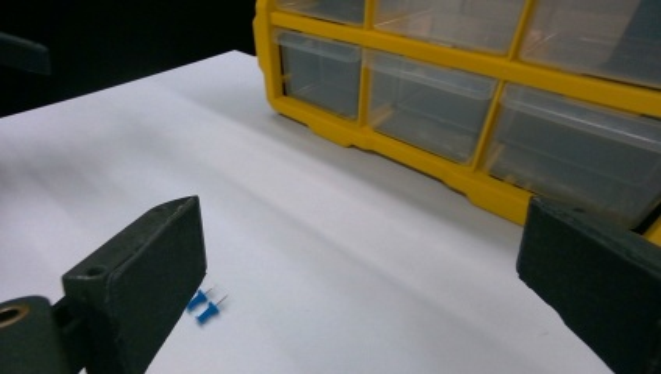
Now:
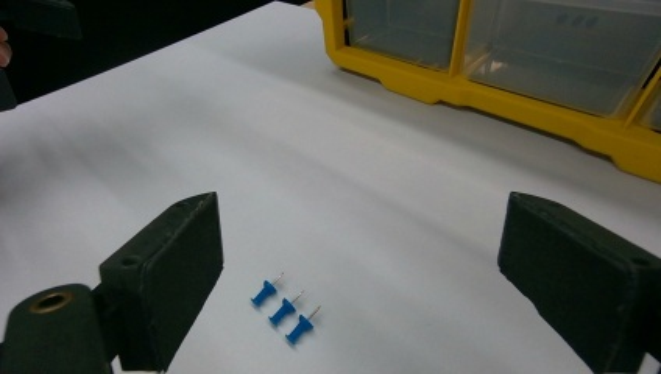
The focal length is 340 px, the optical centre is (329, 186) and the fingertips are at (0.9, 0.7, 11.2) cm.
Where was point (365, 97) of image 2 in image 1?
[295, 138]
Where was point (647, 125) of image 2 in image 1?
[486, 171]
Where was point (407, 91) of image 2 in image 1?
[329, 135]
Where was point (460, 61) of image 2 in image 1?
[366, 115]
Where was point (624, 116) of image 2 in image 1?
[470, 164]
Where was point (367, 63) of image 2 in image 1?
[298, 110]
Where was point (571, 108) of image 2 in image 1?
[440, 156]
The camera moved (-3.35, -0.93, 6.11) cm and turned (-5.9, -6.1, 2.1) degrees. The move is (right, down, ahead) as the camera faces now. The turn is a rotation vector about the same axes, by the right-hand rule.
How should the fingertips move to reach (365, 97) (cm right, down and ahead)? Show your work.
Match in image 1: (295, 138)
Lens distortion: small
Without the rotation = (295, 138) rotated by (5.9, 6.1, -2.1) degrees = (329, 103)
Shift in x = 329 - 365 = -36 px
Pixels from centre = 329 - 329 = 0 px
Depth = (focal length * move right - pixels from centre * move ahead) / shift = (340 * (-3.35) - 0 * 6.11) / (-36) = (-1139 - 0) / (-36) = -1139 / (-36) = 31.6 cm
Right of the camera = (x - centre x) * depth / focal length = (365 - 329) * 31.6 / 340 = 3.3 cm
Down from the camera = (y - centre y) * depth / focal length = (97 - 186) * 31.6 / 340 = -8.3 cm
Offset = (right, down, depth) - fingertips = (3.3, -8.3, 31.6) - (0.9, 0.7, 11.2) = (2.4, -9.0, 20.4) cm
Between the fingers? no
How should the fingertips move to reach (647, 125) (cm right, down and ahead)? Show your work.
Match in image 1: (486, 171)
Lens distortion: small
Without the rotation = (486, 171) rotated by (5.9, 6.1, -2.1) degrees = (533, 127)
Shift in x = 533 - 647 = -114 px
Pixels from centre = 533 - 329 = 204 px
Depth = (focal length * move right - pixels from centre * move ahead) / shift = (340 * (-3.35) - 204 * 6.11) / (-114) = (-1139 - 1246.44) / (-114) = -2385.44 / (-114) = 20.9 cm
Right of the camera ≈ 19.7 cm
Down from the camera ≈ -3.8 cm
Offset = (right, down, depth) - fingertips = (19.7, -3.8, 20.9) - (0.9, 0.7, 11.2) = (18.8, -4.5, 9.7) cm
Between the fingers? no
